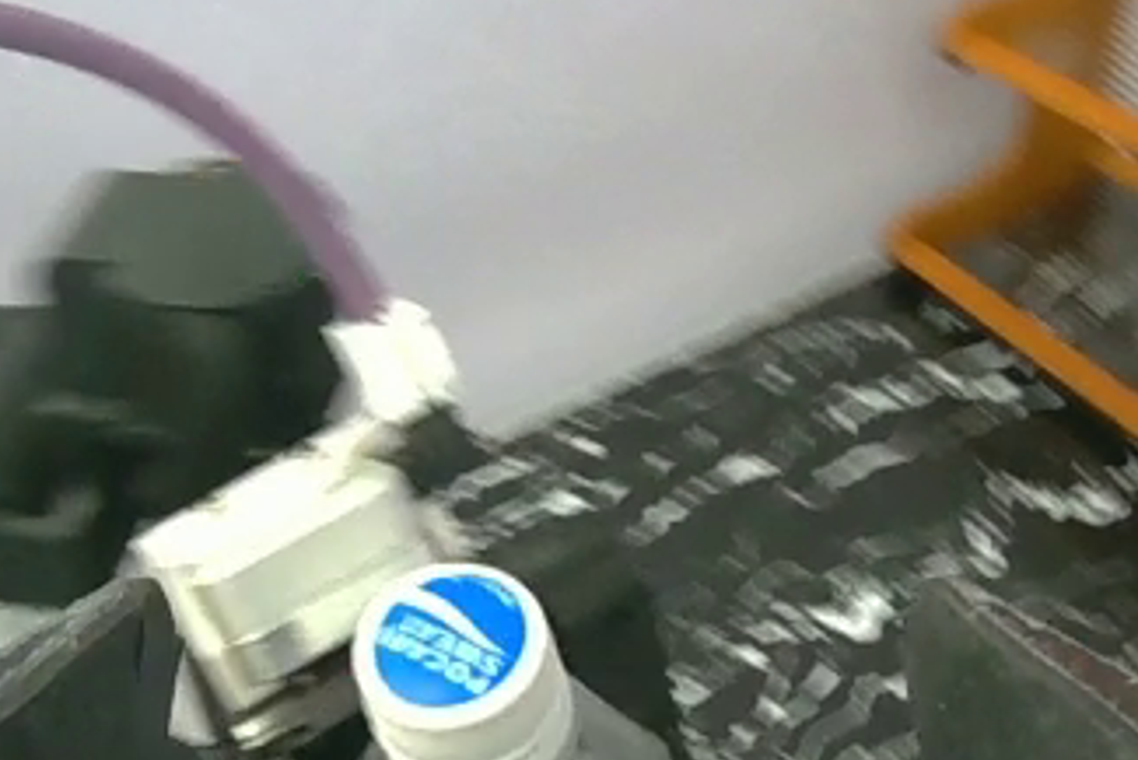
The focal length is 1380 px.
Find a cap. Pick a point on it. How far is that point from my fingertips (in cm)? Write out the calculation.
Where the fingertips would meet: at (526, 604), depth ~ 14.9 cm
Cap: at (463, 681), depth ~ 20.0 cm
Ahead = object depth - fingertip depth = 20.0 - 14.9 = 5.1 cm
Right of the fingertips ~ -1.0 cm
Down from the fingertips ~ 1.8 cm
Total distance = sqrt(ahead**2 + right**2 + down**2) = sqrt(5.1**2 + (-1.0)**2 + 1.8**2) = 5.5 cm
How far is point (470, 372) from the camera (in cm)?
91.5
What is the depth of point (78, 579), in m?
0.345
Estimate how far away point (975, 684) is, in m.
0.124
